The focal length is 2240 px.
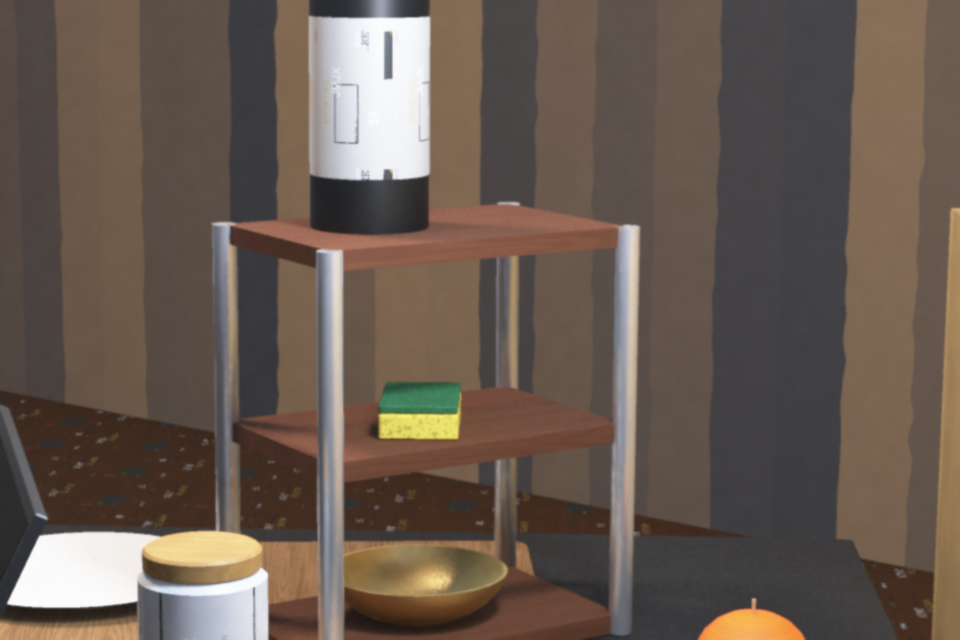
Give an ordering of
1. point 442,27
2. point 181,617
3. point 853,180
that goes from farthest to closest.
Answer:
point 442,27 → point 853,180 → point 181,617

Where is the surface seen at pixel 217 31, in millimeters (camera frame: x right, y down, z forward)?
(-592, -650, 5041)

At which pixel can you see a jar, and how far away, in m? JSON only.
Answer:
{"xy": [202, 588], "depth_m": 1.422}

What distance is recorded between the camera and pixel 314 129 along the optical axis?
162.6cm

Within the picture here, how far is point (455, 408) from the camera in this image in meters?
1.627

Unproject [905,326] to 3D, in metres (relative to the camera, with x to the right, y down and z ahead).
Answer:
(0.779, 0.012, 4.092)

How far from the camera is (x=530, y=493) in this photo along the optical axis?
4.674m

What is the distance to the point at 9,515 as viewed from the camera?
141.6cm

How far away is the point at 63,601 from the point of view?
1777mm

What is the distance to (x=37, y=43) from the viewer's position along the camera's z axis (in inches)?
212.93

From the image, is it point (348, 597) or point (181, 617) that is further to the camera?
point (348, 597)

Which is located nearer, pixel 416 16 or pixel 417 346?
pixel 416 16

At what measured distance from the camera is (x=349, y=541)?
197.6 cm

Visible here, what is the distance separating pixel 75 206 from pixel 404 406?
12.799 feet

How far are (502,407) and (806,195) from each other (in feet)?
8.276

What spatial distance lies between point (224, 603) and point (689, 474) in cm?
305.7

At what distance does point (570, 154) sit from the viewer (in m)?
4.496

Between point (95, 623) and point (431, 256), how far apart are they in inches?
16.34
